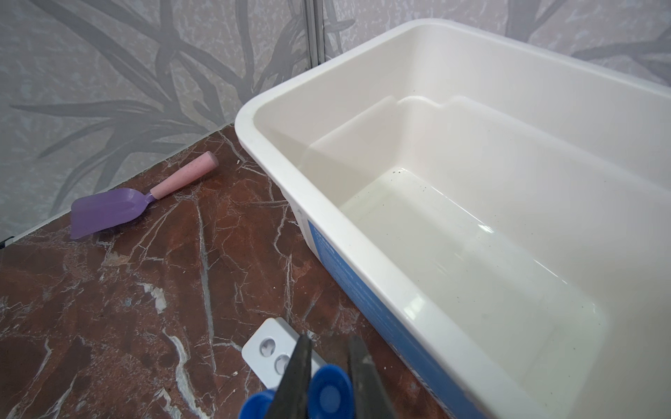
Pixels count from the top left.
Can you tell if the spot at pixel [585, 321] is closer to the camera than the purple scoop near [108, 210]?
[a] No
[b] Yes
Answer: b
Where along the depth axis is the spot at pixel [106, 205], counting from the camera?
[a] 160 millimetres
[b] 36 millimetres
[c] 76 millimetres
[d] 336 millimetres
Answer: d
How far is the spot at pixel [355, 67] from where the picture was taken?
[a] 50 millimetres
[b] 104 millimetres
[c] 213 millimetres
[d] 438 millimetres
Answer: c
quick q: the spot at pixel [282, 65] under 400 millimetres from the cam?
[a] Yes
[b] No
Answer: b
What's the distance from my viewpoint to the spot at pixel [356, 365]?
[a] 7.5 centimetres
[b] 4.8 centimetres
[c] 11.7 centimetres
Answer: a
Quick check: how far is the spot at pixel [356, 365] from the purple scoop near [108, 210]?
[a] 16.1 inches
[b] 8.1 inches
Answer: a
